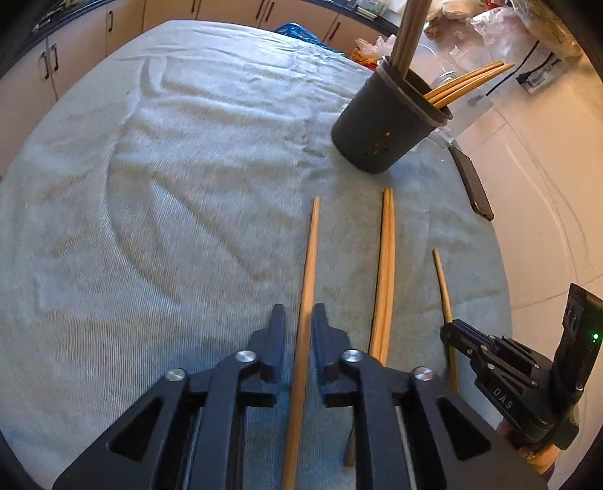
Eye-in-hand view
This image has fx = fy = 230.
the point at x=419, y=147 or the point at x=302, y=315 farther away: the point at x=419, y=147
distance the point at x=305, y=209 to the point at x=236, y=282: 7 cm
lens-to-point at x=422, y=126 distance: 15 cm
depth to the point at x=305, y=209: 17 cm
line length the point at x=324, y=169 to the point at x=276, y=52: 26 cm
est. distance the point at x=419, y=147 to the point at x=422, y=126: 18 cm
